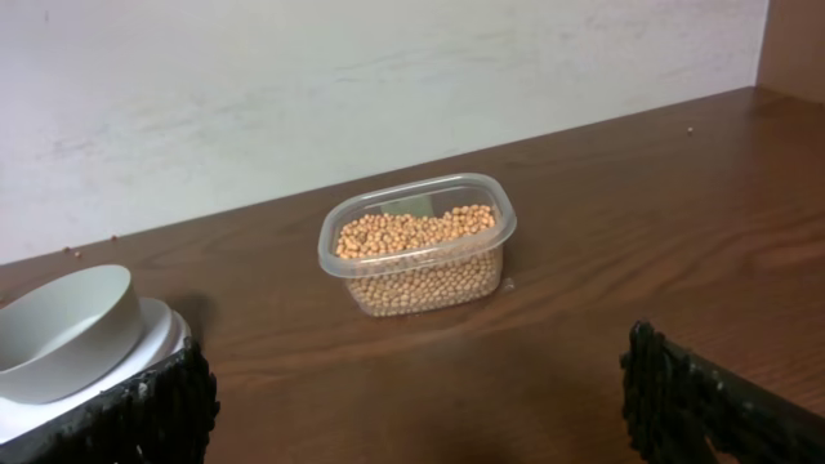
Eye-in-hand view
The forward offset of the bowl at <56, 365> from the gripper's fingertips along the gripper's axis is 14.1 cm.
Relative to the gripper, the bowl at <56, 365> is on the left.
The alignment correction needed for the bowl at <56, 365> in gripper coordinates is 23.7 cm left and 12.7 cm down.
